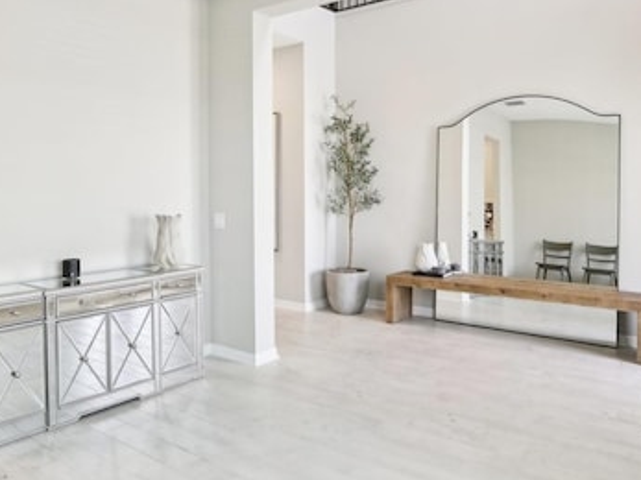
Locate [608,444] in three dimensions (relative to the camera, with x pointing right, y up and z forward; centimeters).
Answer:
(155, -110, 331)

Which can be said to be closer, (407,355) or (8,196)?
(8,196)

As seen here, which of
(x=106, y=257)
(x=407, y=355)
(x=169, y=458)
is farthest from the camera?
(x=407, y=355)

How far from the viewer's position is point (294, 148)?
650cm

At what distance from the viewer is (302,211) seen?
6.50 metres

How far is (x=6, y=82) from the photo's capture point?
10.9 ft

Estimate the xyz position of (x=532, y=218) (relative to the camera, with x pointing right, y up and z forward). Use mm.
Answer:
(2018, 220, 5618)

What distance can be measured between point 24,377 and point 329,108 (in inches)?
181

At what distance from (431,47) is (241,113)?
2581 mm

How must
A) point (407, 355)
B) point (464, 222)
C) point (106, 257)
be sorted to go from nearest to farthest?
point (106, 257), point (407, 355), point (464, 222)

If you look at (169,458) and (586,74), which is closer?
(169,458)

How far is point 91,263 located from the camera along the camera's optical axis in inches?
155

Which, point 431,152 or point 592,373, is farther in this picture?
point 431,152

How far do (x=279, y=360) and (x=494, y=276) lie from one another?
2407 millimetres

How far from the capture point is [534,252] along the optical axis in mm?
5603

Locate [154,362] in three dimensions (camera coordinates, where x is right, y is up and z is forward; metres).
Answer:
(-1.13, -0.83, 3.89)

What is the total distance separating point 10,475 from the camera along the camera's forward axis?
278cm

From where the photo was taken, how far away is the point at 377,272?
22.0ft

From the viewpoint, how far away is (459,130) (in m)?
5.98

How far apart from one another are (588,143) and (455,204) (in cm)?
137

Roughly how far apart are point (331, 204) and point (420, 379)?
112 inches

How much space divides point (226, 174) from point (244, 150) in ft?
0.92

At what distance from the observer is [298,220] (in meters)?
6.55
